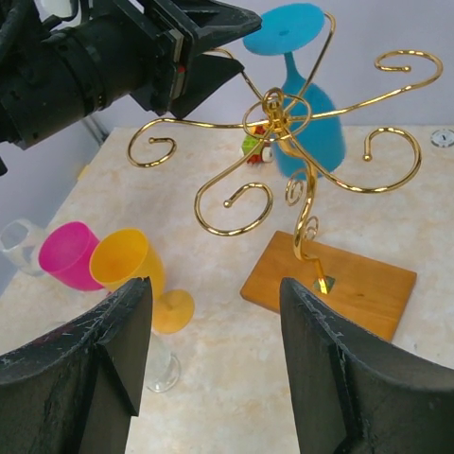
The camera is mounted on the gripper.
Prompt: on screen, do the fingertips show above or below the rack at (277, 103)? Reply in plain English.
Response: In the picture, the fingertips are below the rack at (277, 103).

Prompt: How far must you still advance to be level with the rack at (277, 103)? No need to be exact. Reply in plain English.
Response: Along the gripper's pointing direction, the rack at (277, 103) lies ahead of the fingertips by 21 centimeters.

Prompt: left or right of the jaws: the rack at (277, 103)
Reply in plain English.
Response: To grasp the rack at (277, 103), the jaws have to slide right.

